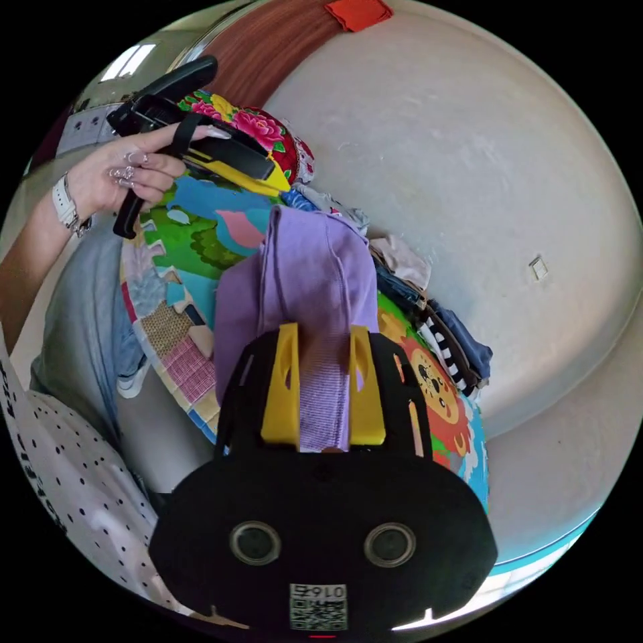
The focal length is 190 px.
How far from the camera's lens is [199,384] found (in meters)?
0.213

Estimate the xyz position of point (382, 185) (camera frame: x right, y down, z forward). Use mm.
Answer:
(360, -847, 917)

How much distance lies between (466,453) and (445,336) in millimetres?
475

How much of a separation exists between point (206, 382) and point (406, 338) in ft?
2.042

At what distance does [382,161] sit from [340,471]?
53.54 inches

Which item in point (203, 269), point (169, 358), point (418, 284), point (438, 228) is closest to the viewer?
point (169, 358)

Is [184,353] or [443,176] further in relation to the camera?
[443,176]

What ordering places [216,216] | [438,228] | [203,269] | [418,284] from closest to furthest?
[203,269]
[216,216]
[418,284]
[438,228]

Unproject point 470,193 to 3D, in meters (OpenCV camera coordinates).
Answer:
(0.830, -0.749, 0.699)

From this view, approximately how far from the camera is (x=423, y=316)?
760 millimetres

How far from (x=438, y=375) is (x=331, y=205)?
3.018 feet

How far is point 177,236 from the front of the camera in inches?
11.77

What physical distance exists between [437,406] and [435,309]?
46.0cm

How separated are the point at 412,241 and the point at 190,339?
1.170 meters

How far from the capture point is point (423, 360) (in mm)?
616

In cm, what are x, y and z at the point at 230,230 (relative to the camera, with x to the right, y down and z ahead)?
(-23.4, -24.4, 41.0)

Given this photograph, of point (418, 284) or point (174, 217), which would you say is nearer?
point (174, 217)

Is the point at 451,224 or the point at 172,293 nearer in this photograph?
the point at 172,293

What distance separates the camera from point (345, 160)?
3.039 feet

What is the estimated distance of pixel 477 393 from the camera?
0.619 meters

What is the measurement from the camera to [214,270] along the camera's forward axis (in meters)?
0.312

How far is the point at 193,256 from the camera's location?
300 mm

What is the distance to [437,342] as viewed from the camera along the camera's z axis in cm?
70.8
